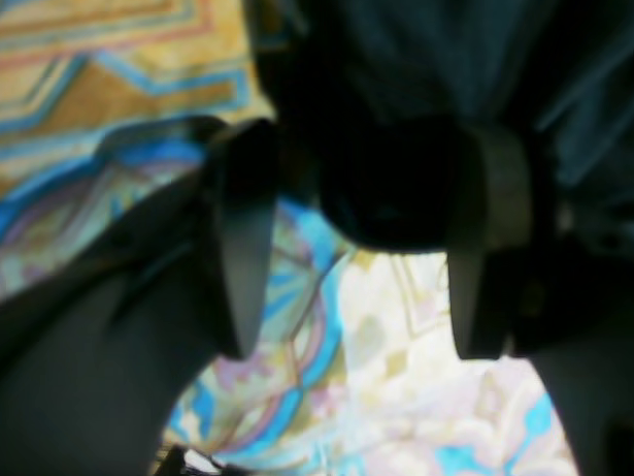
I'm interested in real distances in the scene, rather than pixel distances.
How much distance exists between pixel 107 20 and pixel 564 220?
9.6cm

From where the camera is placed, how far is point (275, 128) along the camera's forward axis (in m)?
0.123

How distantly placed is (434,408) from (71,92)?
0.127m

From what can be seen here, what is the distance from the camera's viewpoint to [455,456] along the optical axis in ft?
0.577

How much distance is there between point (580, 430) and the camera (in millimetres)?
83

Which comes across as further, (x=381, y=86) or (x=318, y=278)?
(x=318, y=278)

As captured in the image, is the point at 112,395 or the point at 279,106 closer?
the point at 112,395

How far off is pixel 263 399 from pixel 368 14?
3.83 inches

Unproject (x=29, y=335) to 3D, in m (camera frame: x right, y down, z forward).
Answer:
(-0.032, 0.011, 0.068)

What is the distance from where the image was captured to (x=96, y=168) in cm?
12.2

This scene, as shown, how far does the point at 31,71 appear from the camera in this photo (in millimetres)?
114

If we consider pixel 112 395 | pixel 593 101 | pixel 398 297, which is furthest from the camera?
pixel 398 297

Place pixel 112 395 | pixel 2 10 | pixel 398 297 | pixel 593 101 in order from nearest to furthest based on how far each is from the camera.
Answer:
1. pixel 112 395
2. pixel 2 10
3. pixel 593 101
4. pixel 398 297

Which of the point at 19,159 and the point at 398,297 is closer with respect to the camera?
the point at 19,159

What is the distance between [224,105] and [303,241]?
3.8cm

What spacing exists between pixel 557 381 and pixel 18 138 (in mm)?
110

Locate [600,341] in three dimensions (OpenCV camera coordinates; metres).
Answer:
(0.040, 0.014, 0.076)

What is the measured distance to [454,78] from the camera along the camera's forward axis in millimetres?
114

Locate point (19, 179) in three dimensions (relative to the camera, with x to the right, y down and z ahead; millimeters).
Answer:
(-59, -12, 118)

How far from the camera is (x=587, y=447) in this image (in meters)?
0.081

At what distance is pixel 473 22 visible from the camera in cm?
11.1

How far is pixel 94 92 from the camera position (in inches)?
4.65

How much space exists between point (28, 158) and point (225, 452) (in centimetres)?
8.5
